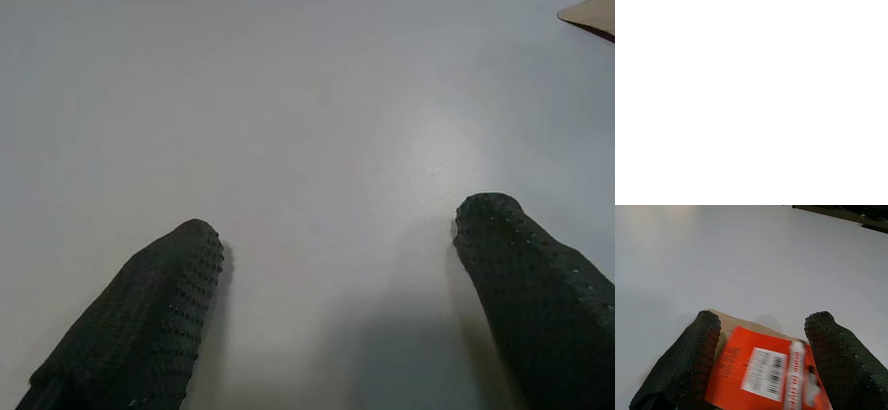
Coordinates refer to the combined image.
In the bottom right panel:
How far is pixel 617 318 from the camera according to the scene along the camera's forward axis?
12.5 cm

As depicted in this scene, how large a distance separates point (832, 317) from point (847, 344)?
0.118ft

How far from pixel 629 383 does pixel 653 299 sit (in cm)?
6.8

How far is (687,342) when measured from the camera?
65 millimetres

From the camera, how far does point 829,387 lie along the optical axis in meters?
0.075

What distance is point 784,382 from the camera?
89mm

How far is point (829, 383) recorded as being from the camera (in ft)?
0.250

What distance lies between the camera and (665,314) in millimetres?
129

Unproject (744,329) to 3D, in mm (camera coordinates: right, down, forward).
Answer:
(-5, 16, 117)

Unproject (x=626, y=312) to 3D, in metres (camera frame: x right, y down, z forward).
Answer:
(-0.094, 0.004, 0.129)

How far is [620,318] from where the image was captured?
0.409ft

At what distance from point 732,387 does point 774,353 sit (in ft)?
0.101

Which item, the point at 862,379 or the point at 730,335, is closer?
the point at 862,379

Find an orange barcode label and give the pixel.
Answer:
(764, 376)

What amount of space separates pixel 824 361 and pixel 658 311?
0.387 ft

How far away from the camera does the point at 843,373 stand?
0.214 feet

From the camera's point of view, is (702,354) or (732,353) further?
(732,353)

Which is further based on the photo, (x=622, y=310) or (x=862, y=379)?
(x=622, y=310)
